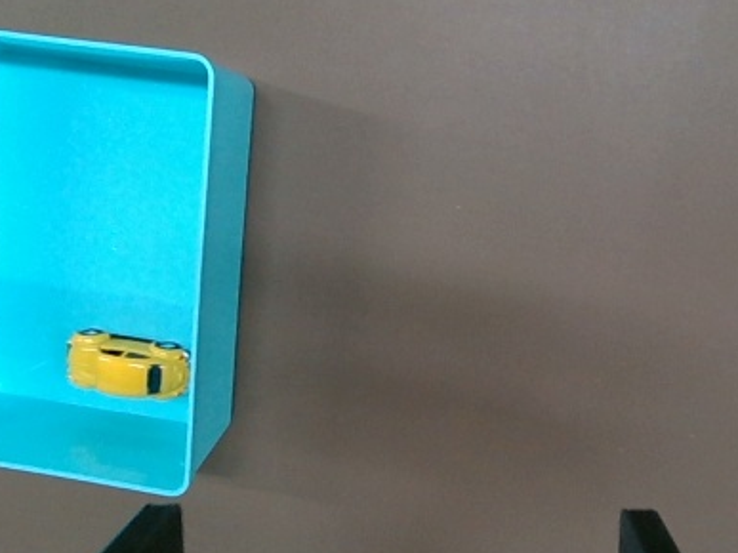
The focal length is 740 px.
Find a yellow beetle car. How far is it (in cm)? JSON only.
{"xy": [115, 365], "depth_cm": 59.9}
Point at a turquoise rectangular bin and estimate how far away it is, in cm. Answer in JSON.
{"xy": [65, 178], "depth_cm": 61.9}
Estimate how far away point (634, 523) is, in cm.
14.3
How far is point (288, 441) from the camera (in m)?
0.64
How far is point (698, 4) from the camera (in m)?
0.55
